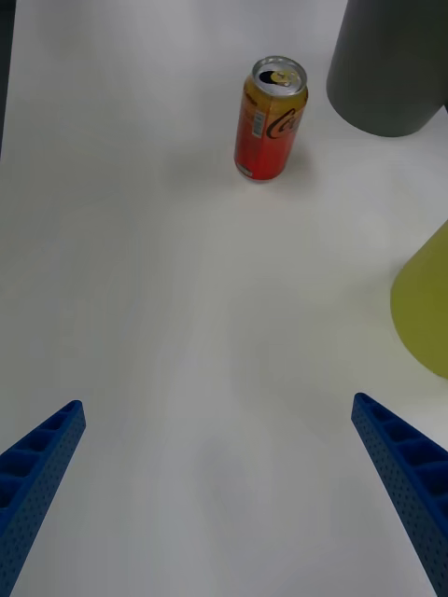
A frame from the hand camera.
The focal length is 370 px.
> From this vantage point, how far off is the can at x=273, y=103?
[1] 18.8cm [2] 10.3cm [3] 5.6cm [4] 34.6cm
4
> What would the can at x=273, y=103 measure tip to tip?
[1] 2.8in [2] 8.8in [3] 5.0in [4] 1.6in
3
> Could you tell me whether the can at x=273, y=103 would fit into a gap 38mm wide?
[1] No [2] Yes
1
